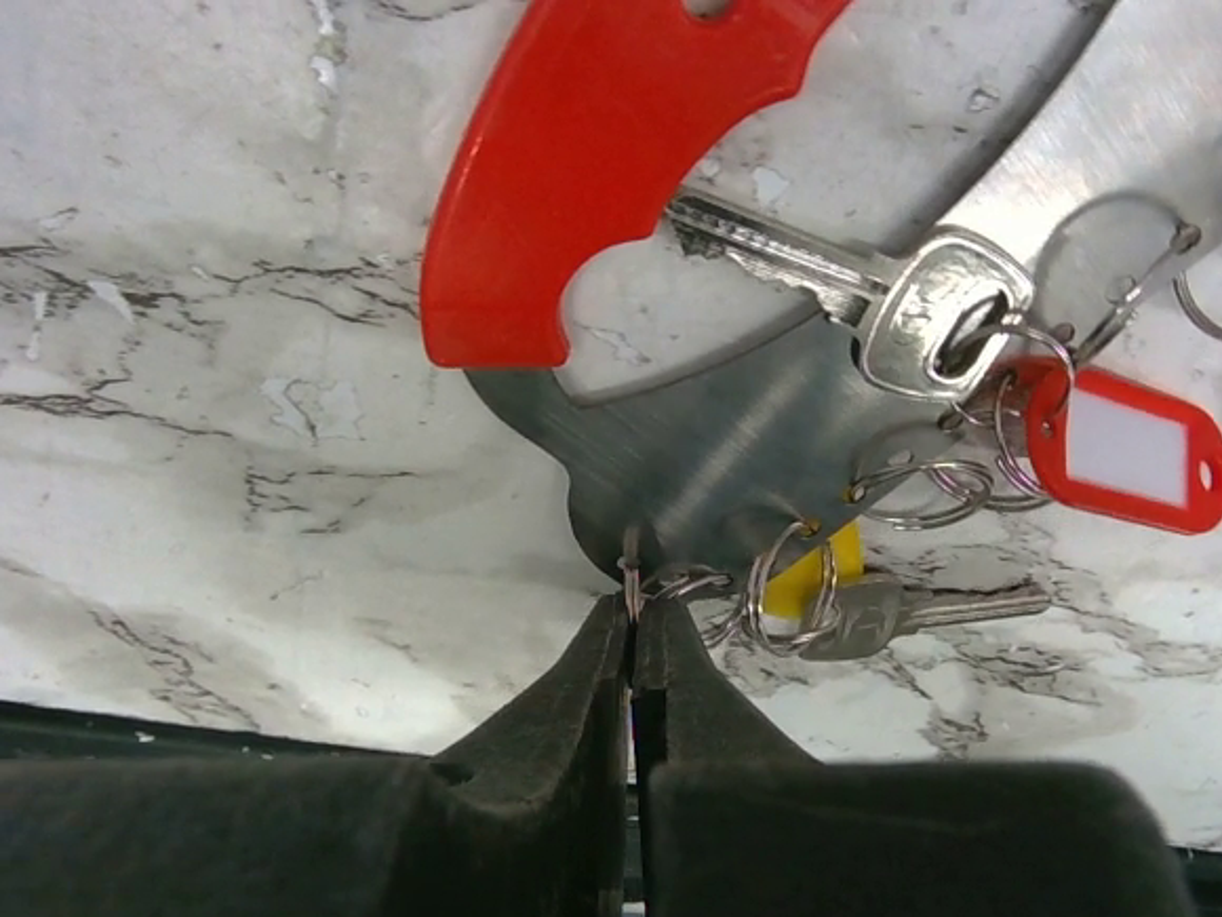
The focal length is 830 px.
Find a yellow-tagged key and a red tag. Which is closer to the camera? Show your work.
Yellow-tagged key: pixel (797, 584), depth ≈ 15.5 cm
Red tag: pixel (1126, 452), depth ≈ 13.2 cm
Compare the depths: 13.2 < 15.5
Closer to the camera: red tag
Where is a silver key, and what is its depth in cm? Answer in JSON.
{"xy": [881, 610], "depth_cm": 15.8}
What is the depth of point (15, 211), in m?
0.104
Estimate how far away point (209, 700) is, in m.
0.168
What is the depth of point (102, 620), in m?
0.151
